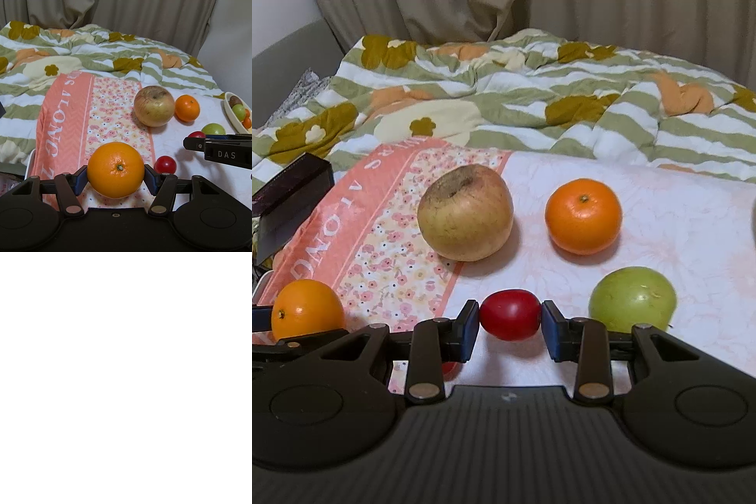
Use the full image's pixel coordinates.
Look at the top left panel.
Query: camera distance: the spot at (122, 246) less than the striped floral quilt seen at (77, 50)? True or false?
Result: true
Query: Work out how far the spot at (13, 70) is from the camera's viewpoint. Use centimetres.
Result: Maybe 51cm.
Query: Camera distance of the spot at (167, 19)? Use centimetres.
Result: Somewhere near 108cm.
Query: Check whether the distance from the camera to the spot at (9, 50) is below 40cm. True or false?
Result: false
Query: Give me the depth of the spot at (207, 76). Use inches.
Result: 35in.
